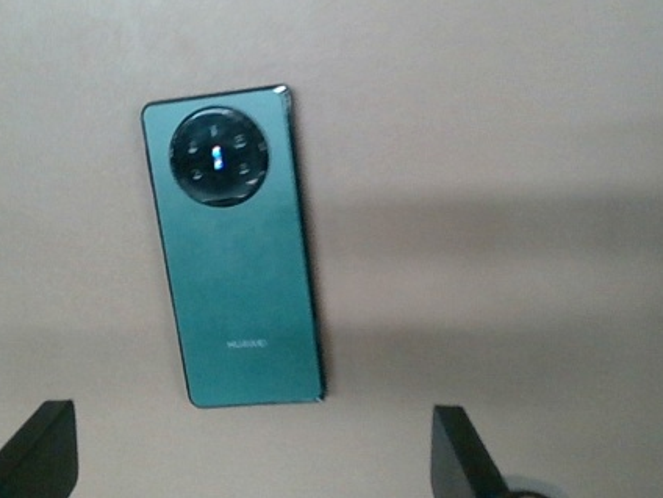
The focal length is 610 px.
> how long is the long dark-green phone actually, not in the image
No need to be exact.
approx. 16 centimeters
> Find the true width of the long dark-green phone. No need to be exact.
approx. 7 centimeters
